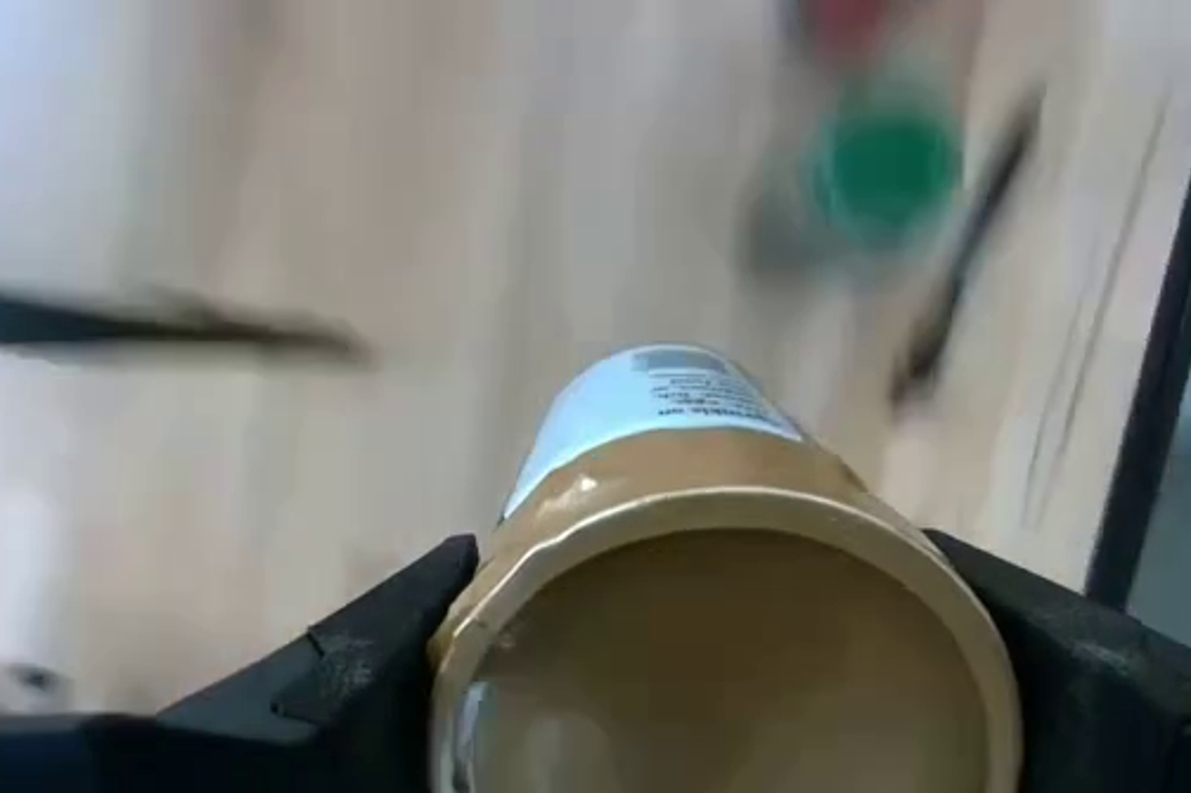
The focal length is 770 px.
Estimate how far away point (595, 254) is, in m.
0.315
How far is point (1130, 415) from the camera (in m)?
0.325
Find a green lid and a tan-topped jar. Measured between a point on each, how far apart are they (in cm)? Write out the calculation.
Green lid: pixel (886, 164), depth ≈ 20.9 cm
Tan-topped jar: pixel (730, 685), depth ≈ 8.2 cm
Offset in the image plane ≈ 11.8 cm
Depth offset = 20.9 - 8.2 = 12.7 cm
Distance = sqrt(offset in the image plane^2 + depth offset^2) = sqrt(11.8^2 + 12.7^2) = 17.3 cm
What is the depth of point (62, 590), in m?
0.327
